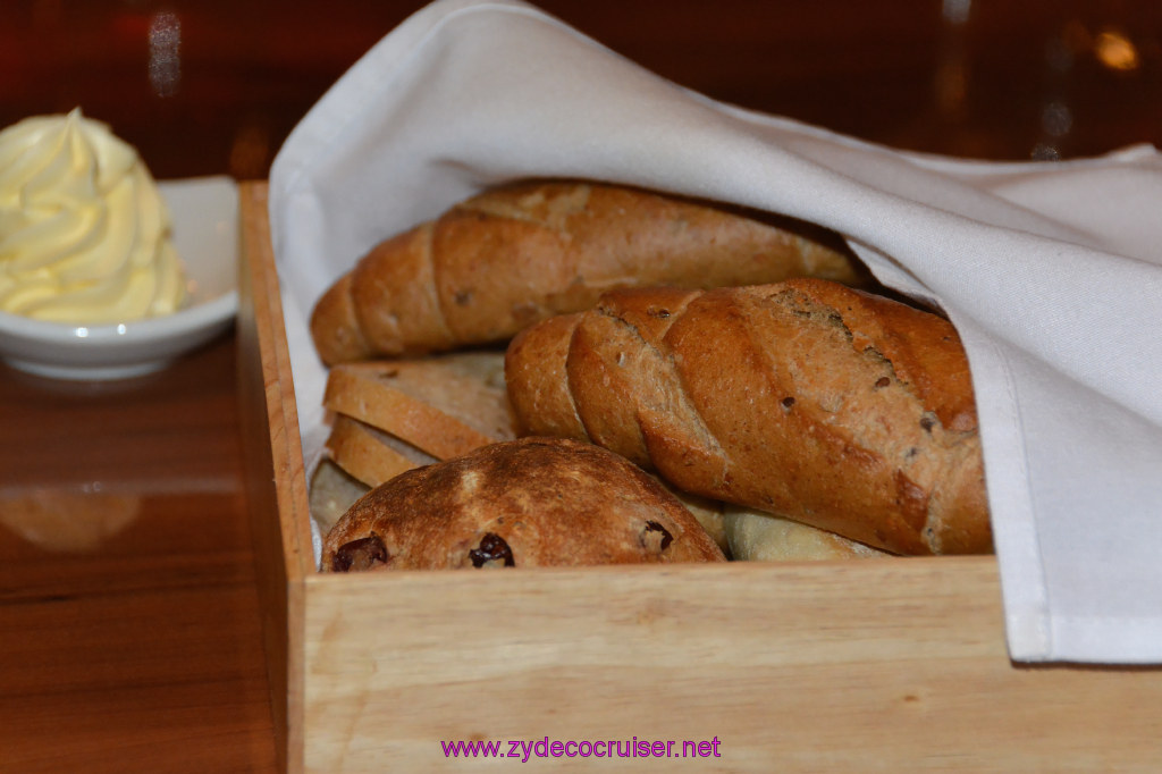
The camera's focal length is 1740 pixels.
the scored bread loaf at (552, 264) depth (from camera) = 41.0 centimetres
